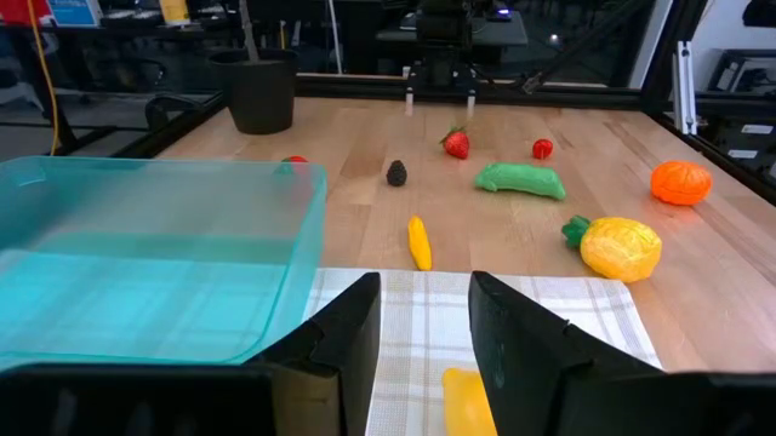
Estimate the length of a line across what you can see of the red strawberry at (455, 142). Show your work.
Physical size ≈ 4.0 cm
Edge pixels: (450, 131), (464, 159)
Size in the image = √((464 − 450)² + (159 − 131)²) = 31 px
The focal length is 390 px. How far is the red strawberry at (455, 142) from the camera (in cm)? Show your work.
Distance from the camera = focal length × physical size ÷ size in the image = 390 × 4.0 ÷ 31 = 50.3 cm
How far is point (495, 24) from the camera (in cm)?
113.4
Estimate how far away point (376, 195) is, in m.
0.42
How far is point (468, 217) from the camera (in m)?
0.39
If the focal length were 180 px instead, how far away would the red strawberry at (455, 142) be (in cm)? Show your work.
Distance from the camera = focal length × physical size ÷ size in the image = 180 × 4.0 ÷ 31 = 23.2 cm
